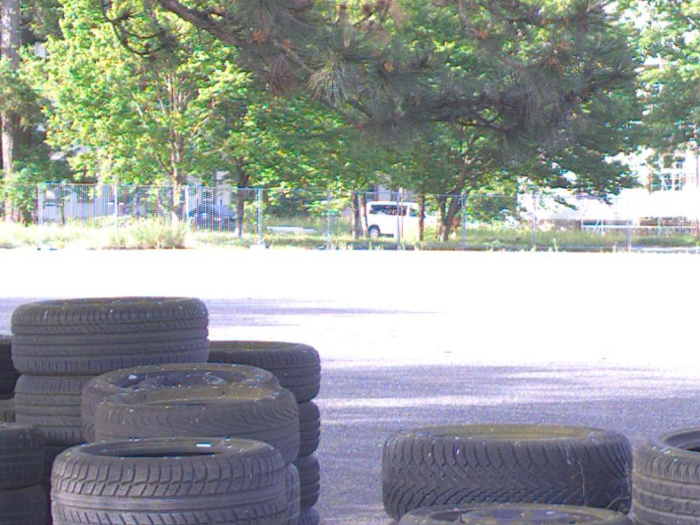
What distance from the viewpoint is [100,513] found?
7.97 m

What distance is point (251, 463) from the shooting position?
836 centimetres

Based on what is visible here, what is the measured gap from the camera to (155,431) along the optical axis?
8.63m

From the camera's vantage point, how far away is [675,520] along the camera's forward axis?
7273 millimetres

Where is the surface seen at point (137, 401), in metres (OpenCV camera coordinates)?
(-0.66, 0.43, 9.41)

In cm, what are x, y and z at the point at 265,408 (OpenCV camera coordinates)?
(-25, 43, 900)

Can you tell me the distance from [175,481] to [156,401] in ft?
5.30

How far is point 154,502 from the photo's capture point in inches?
310

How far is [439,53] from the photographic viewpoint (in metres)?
10.7

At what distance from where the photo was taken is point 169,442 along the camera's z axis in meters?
8.54

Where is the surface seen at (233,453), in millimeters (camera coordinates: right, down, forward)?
(-326, 533, 8575)

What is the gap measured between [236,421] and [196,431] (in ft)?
0.38

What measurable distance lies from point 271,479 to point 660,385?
616 inches

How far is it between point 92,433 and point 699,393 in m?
13.1

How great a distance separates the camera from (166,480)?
26.0 feet

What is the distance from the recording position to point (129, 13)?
11012mm
